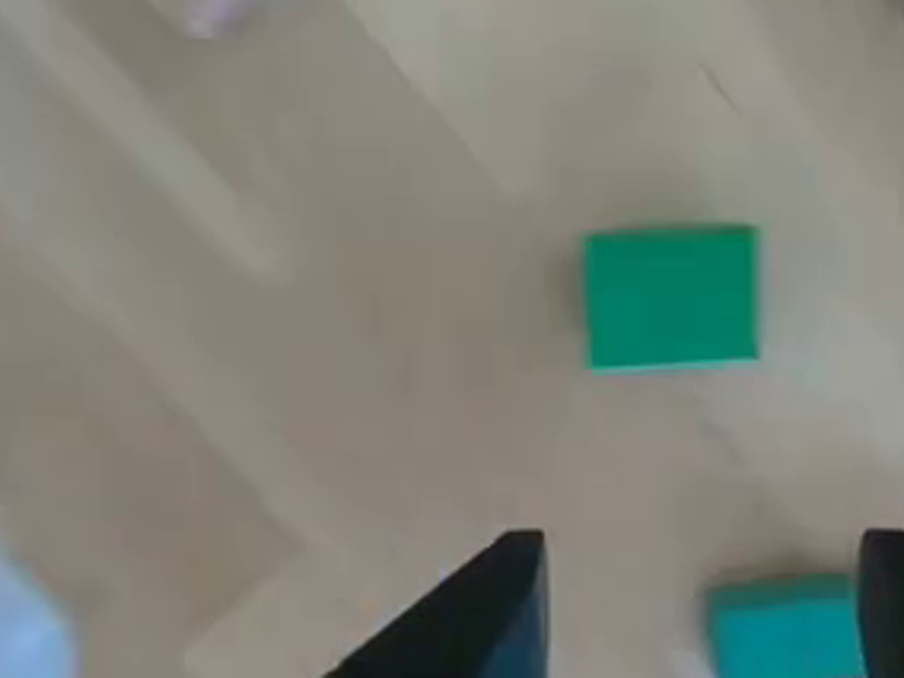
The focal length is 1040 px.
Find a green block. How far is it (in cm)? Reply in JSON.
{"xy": [673, 300], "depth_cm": 23.1}
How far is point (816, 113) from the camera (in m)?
0.24
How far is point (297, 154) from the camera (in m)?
0.24
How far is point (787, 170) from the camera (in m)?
0.24
